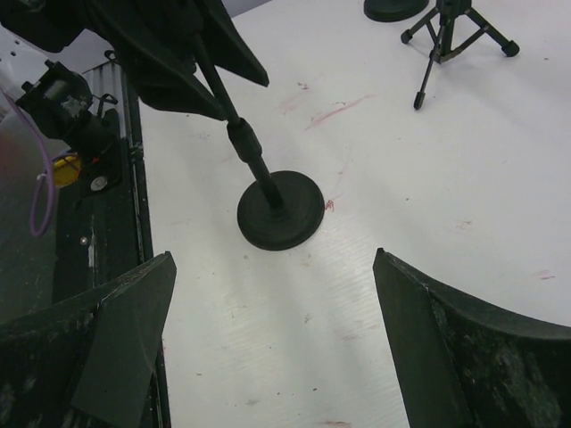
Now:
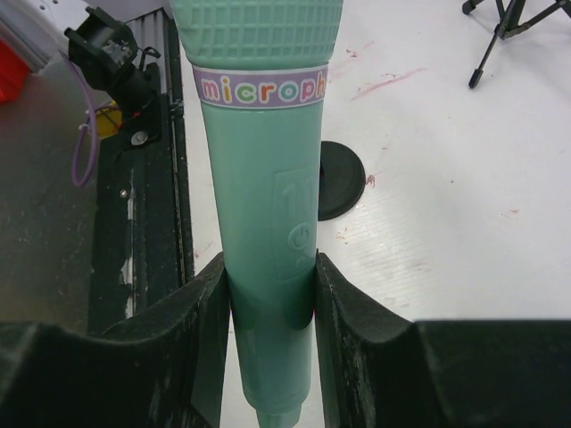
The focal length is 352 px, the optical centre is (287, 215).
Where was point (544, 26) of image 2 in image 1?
[474, 49]
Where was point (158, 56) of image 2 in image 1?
[115, 102]
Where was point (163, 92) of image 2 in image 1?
[123, 136]
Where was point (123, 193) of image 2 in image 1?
[83, 240]
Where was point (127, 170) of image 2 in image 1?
[87, 217]
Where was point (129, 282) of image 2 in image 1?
hidden
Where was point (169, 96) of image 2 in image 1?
[128, 140]
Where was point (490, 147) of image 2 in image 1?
[439, 163]
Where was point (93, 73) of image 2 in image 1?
[46, 123]
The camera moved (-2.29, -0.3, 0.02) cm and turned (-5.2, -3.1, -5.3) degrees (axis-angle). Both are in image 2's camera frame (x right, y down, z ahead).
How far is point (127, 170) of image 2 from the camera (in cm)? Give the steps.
In image 1: (87, 217)
Lens distortion: small
Without the rotation = (87, 217) rotated by (5.2, 3.1, 5.3) degrees = (112, 168)
Parallax in x = 112 − 127 = -15 px
Pixels from centre = 112 − 287 = -175 px
Depth = (focal length × move right − pixels from centre × move ahead) ÷ parallax = (352 × (-2.29) − (-175) × 0.02) ÷ (-15) = (-806.08 − (-3.5)) ÷ (-15) = -802.58 ÷ (-15) = 53.5 cm
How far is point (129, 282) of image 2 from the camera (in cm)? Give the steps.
In image 1: hidden, so can't triangulate
Estimated depth ≈ 43.7 cm
